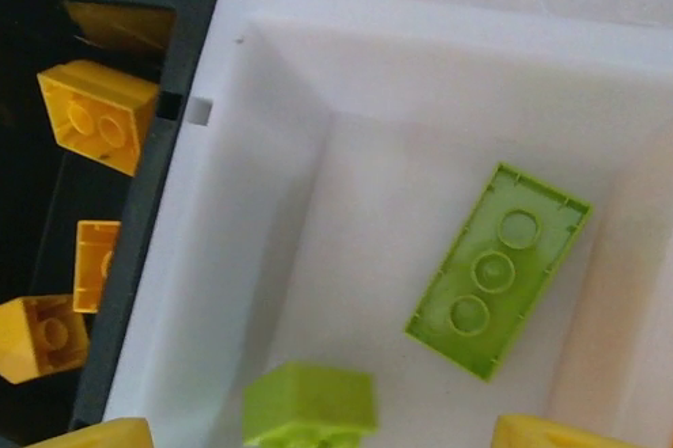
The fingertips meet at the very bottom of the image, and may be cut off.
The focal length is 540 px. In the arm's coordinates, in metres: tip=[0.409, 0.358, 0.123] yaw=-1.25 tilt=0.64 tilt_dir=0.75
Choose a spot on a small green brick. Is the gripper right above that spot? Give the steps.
Small green brick: at (307, 407)
Where the gripper would land: (405, 373)
Error right in the picture: about -0.027 m
Error up in the picture: about -0.007 m
Picture right, in the arm's axes = (cos(yaw), sin(yaw)) = (cos(-1.25), sin(-1.25)) = (0.315, -0.949)
Picture up, in the arm's axes = (-sin(yaw), cos(yaw)) = (0.949, 0.315)
Move = error right * picture right + error up * picture up = -0.027 * (0.315, -0.949) + (-0.007) * (0.949, 0.315) = (-0.015, 0.023) m
Target = tip + move = (0.409, 0.358) + (-0.015, 0.023) = (0.394, 0.381) m
Length of the move = sqrt((-0.015)^2 + 0.023^2) = 0.027 m
Lined up (within 0.02 m)? 0.027 >= 0.02, so no
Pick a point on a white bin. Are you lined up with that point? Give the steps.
White bin: at (250, 92)
Where the gripper would land: (405, 373)
Error right in the picture: about -0.029 m
Error up in the picture: about 0.081 m
Picture right, in the arm's axes = (cos(yaw), sin(yaw)) = (cos(-1.25), sin(-1.25)) = (0.315, -0.949)
Picture up, in the arm's axes = (-sin(yaw), cos(yaw)) = (0.949, 0.315)
Move = error right * picture right + error up * picture up = -0.029 * (0.315, -0.949) + 0.081 * (0.949, 0.315) = (0.068, 0.053) m
Target = tip + move = (0.409, 0.358) + (0.068, 0.053) = (0.477, 0.411) m
Length of the move = sqrt(0.068^2 + 0.053^2) = 0.086 m
Lined up (within 0.02 m)? 0.086 >= 0.02, so no
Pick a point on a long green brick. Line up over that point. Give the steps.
Long green brick: at (498, 269)
Where the gripper would land: (405, 373)
Error right in the picture: about 0.033 m
Error up in the picture: about 0.035 m
Picture right, in the arm's axes = (cos(yaw), sin(yaw)) = (cos(-1.25), sin(-1.25)) = (0.315, -0.949)
Picture up, in the arm's axes = (-sin(yaw), cos(yaw)) = (0.949, 0.315)
Move = error right * picture right + error up * picture up = 0.033 * (0.315, -0.949) + 0.035 * (0.949, 0.315) = (0.044, -0.020) m
Target = tip + move = (0.409, 0.358) + (0.044, -0.020) = (0.453, 0.338) m
Length of the move = sqrt(0.044^2 + (-0.020)^2) = 0.048 m
Lined up already (within 0.02 m)? 0.048 >= 0.02, so no
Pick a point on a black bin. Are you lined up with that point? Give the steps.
Black bin: at (135, 283)
Where the gripper would land: (405, 373)
Error right in the picture: about -0.057 m
Error up in the picture: about 0.031 m
Picture right, in the arm's axes = (cos(yaw), sin(yaw)) = (cos(-1.25), sin(-1.25)) = (0.315, -0.949)
Picture up, in the arm's axes = (-sin(yaw), cos(yaw)) = (0.949, 0.315)
Move = error right * picture right + error up * picture up = -0.057 * (0.315, -0.949) + 0.031 * (0.949, 0.315) = (0.011, 0.064) m
Target = tip + move = (0.409, 0.358) + (0.011, 0.064) = (0.420, 0.422) m
Length of the move = sqrt(0.011^2 + 0.064^2) = 0.065 m
Lined up (within 0.02 m)? 0.065 >= 0.02, so no
